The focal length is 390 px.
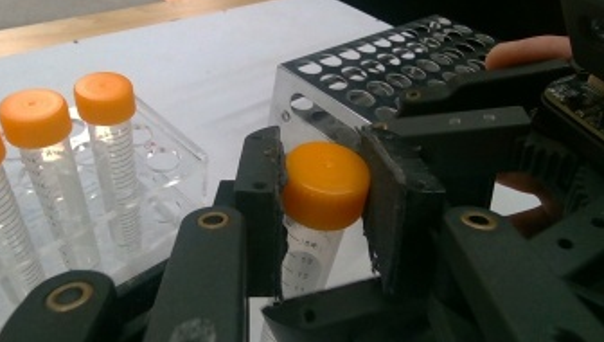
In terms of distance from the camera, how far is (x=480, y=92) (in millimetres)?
135

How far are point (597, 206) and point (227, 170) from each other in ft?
0.769

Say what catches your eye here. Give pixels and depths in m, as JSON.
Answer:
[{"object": "orange cap", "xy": [328, 184], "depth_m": 0.099}]

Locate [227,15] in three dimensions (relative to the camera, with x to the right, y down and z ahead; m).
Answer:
(-0.099, -0.206, 0.503)

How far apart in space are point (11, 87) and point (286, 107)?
0.239 metres

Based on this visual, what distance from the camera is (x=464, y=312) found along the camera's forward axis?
0.236ft

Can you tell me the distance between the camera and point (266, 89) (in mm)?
386

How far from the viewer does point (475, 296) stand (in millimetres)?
61

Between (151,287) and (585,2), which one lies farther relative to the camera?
(585,2)

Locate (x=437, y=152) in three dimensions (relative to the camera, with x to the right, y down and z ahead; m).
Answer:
(0.041, -0.006, 0.121)

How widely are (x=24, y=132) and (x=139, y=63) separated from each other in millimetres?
284

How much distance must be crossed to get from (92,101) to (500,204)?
0.312 meters

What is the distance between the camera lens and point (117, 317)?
6.2cm

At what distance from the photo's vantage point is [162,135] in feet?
0.662

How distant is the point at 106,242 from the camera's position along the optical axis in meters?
0.180

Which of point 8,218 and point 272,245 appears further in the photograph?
point 8,218

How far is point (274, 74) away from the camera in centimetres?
41.1

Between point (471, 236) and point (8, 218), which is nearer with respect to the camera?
point (471, 236)
